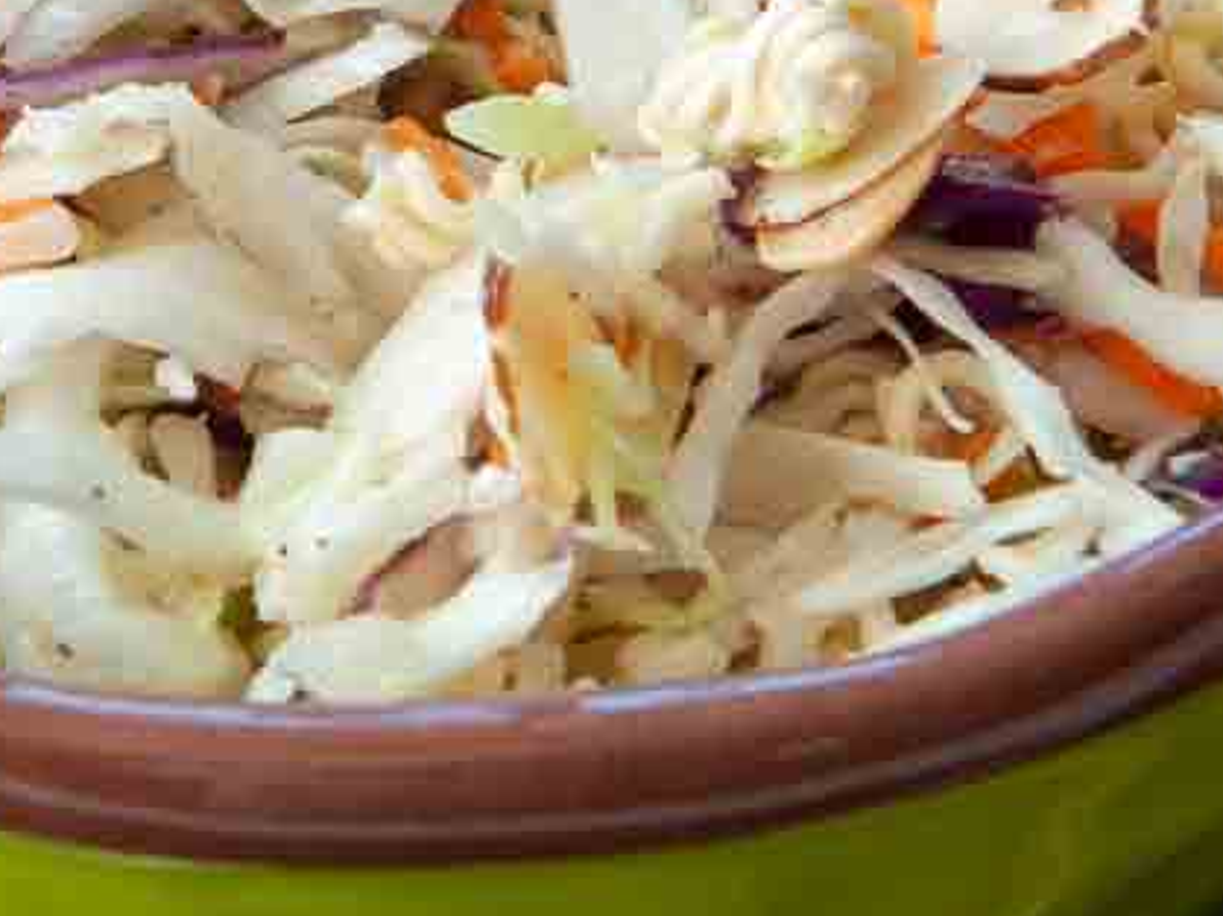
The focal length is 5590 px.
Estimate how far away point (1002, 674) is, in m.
0.353
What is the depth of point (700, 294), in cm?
40.8
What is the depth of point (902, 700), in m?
0.351
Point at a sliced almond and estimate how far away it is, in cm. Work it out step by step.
Pixel: (536, 378)
Edges: (522, 261), (551, 507)
Size in pixels = √((551 − 522)² + (507 − 261)²) = 248 px
Real size ≈ 1.7 cm
Depth = focal length × real size ÷ size in pixels = 5590 × 1.7 ÷ 248 = 38.3 cm
